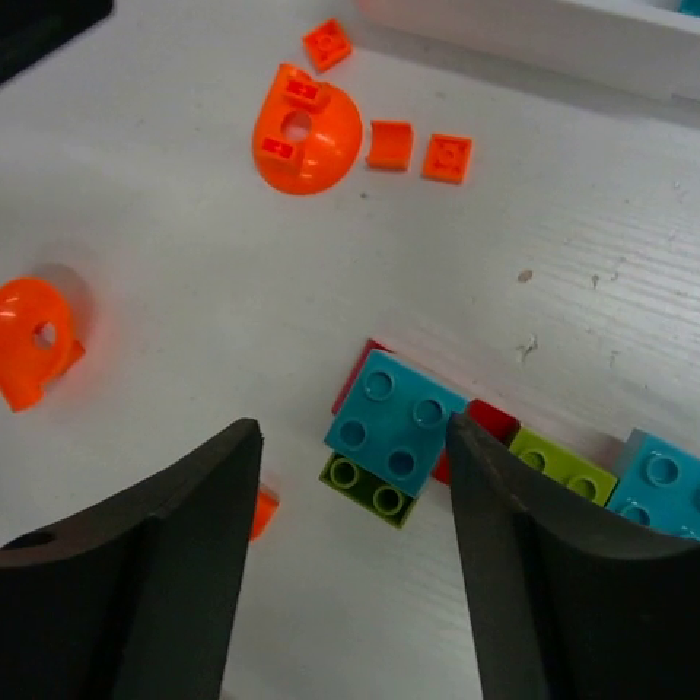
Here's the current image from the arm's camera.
If only the right half of the picture were kept, would the teal brick @ (677, 489) be cropped out? no
If this image were projected onto a thin screen and watched from behind the screen, would the lime brick @ (560, 464) appear to the left or right of the orange dome? left
If you number the objects in this photo along a horizontal line so that the teal brick @ (677, 489) gets a smaller number than the lime brick @ (560, 464), do you start counting from the left or right? right
